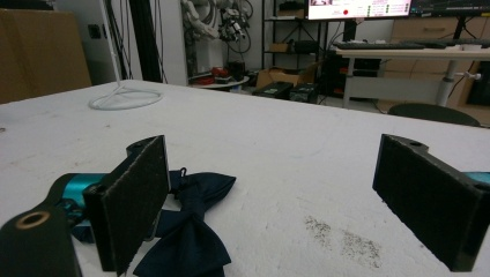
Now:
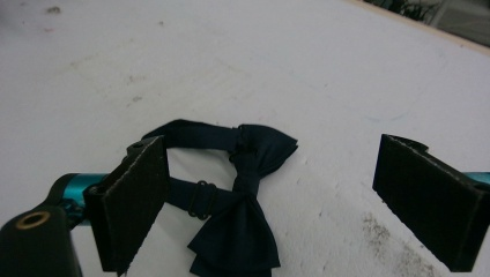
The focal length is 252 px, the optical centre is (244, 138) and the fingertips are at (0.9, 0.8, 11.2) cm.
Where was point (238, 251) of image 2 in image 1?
[187, 261]
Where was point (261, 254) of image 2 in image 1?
[210, 258]
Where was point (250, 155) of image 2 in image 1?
[192, 187]
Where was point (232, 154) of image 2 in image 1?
[177, 192]
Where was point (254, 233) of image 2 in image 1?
[203, 244]
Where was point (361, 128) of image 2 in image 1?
[289, 164]
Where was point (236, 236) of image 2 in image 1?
[184, 249]
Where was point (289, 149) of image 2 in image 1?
[229, 184]
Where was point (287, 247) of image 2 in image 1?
[239, 258]
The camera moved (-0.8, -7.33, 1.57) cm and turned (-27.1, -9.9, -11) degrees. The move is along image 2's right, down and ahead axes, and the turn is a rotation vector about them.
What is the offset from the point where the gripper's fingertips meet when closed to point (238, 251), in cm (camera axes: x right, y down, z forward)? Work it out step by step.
In image 1: (187, 261)
Lens distortion: small
Without the rotation = (187, 261) rotated by (27.1, 9.9, 11) degrees = (226, 125)
Parallax in y = 125 − 251 = -126 px
Pixels from centre = 125 − 138 = -13 px
Depth = (focal length × move down − pixels from centre × move ahead) / parallax = (252 × (-7.33) − (-13) × 1.57) / (-126) = (-1847.16 − (-20.41)) / (-126) = -1826.75 / (-126) = 14.5 cm
Right of the camera = (x − centre x) × depth / focal length = (238 − 244) × 14.5 / 252 = -0.3 cm
Down from the camera = (y − centre y) × depth / focal length = (251 − 138) × 14.5 / 252 = 6.5 cm
Offset = (right, down, depth) − fingertips = (-0.3, 6.5, 14.5) − (0.9, 0.8, 11.2) = (-1.2, 5.7, 3.3) cm
If I closed now, would that point be between the fingertips? no
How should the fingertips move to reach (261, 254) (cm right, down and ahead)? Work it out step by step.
In image 1: (210, 258)
Lens distortion: small
Without the rotation = (210, 258) rotated by (27.1, 9.9, 11) degrees = (246, 127)
Parallax in y = 127 − 254 = -127 px
Pixels from centre = 127 − 138 = -11 px
Depth = (focal length × move down − pixels from centre × move ahead) / parallax = (252 × (-7.33) − (-11) × 1.57) / (-127) = (-1847.16 − (-17.27)) / (-127) = -1829.89 / (-127) = 14.4 cm
Right of the camera = (x − centre x) × depth / focal length = (261 − 244) × 14.4 / 252 = 1.0 cm
Down from the camera = (y − centre y) × depth / focal length = (254 − 138) × 14.4 / 252 = 6.6 cm
Offset = (right, down, depth) − fingertips = (1.0, 6.6, 14.4) − (0.9, 0.8, 11.2) = (0.1, 5.8, 3.2) cm
If I closed now, would that point be between the fingertips? no
